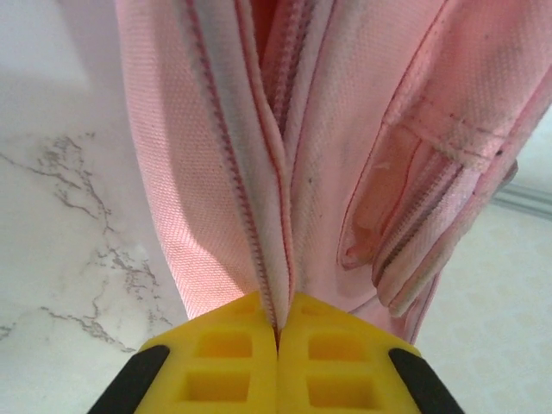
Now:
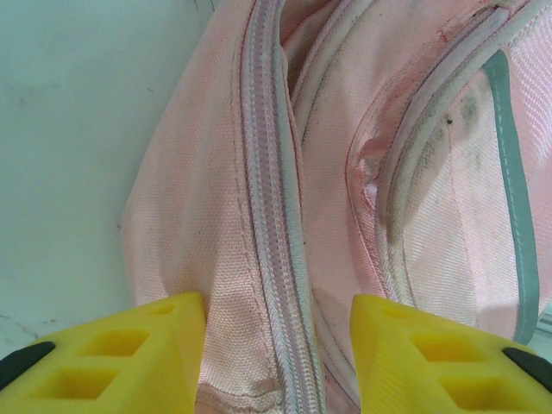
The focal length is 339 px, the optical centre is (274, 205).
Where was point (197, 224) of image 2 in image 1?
moved
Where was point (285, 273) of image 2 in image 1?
moved
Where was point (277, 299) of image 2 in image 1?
moved
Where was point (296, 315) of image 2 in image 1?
moved
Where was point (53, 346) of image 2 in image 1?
on the gripper
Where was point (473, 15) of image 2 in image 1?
out of view
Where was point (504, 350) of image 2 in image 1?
on the gripper
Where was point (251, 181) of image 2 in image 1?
moved
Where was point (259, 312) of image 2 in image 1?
moved
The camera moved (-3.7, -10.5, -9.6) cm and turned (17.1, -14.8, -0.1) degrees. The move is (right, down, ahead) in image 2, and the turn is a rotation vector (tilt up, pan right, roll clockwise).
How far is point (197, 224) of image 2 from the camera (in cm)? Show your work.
Same point in image 1: it moved, so can't triangulate
Depth by eye ≈ 8.9 cm
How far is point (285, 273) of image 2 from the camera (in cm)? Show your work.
Same point in image 1: it moved, so can't triangulate
Depth by eye ≈ 8.3 cm
